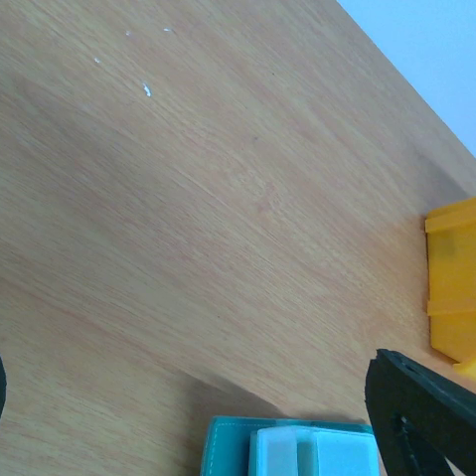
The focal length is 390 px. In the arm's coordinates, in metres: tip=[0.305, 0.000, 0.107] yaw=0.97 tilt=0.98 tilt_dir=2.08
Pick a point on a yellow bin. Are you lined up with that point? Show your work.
Yellow bin: at (465, 232)
Spot straight below the gripper: (62, 378)
Error right in the picture ~ 0.343 m
Error up in the picture ~ 0.136 m
Picture right, in the arm's axes = (cos(yaw), sin(yaw)) = (cos(0.97), sin(0.97)) = (0.565, 0.825)
Picture up, in the arm's axes = (-sin(yaw), cos(yaw)) = (-0.825, 0.565)
Move = error right * picture right + error up * picture up = 0.343 * (0.565, 0.825) + 0.136 * (-0.825, 0.565) = (0.082, 0.360) m
New position = tip + move = (0.305, 0.000) + (0.082, 0.360) = (0.387, 0.360) m
Distance to move = sqrt(0.082**2 + 0.360**2) = 0.369 m
Lined up (within 0.02 m)? 0.369 >= 0.02, so no
